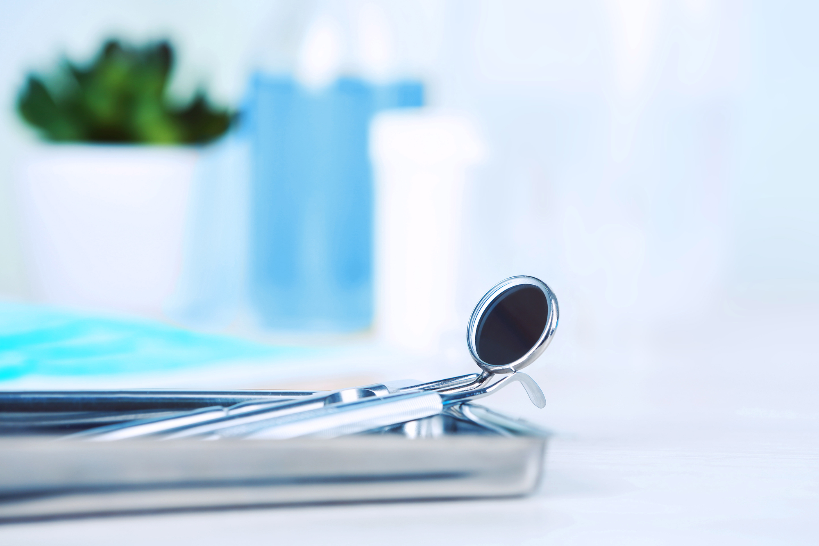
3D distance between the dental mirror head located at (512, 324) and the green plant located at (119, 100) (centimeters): 22.0
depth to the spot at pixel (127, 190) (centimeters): 41.0
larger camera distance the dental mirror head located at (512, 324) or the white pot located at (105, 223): white pot
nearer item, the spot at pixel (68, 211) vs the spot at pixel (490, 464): spot at pixel (490, 464)
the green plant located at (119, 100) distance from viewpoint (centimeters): 41.1
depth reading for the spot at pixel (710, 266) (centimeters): 41.5
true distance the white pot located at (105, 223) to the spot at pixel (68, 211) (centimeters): 1.5
